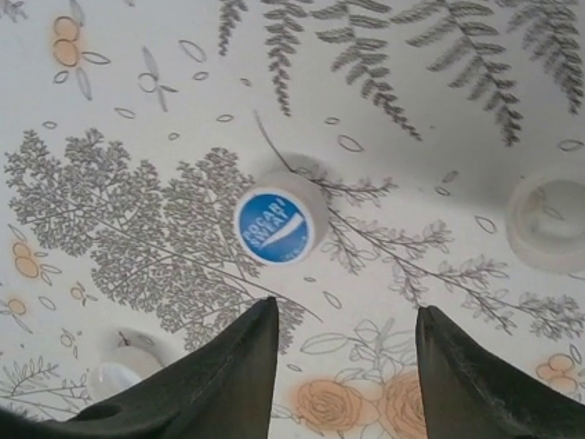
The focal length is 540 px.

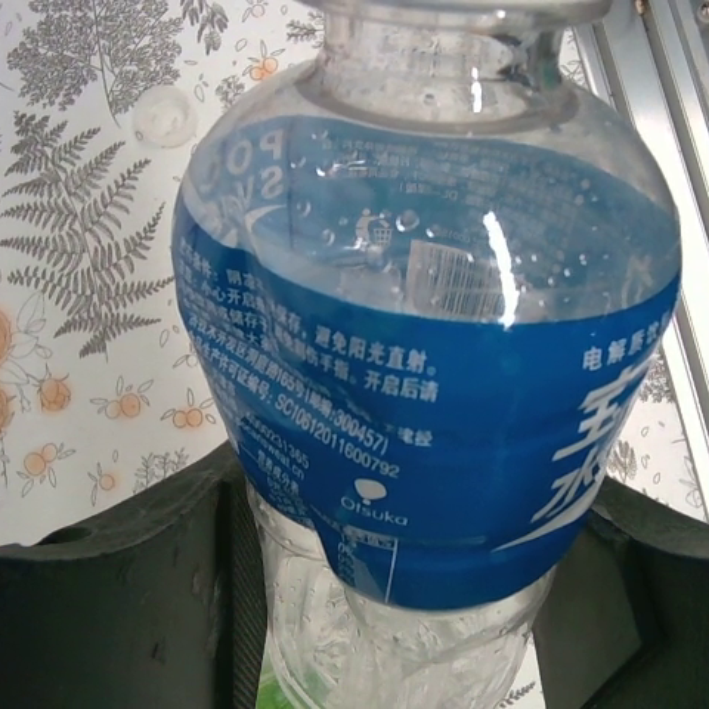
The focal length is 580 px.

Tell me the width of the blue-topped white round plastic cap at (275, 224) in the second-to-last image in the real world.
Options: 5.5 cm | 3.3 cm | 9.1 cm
3.3 cm
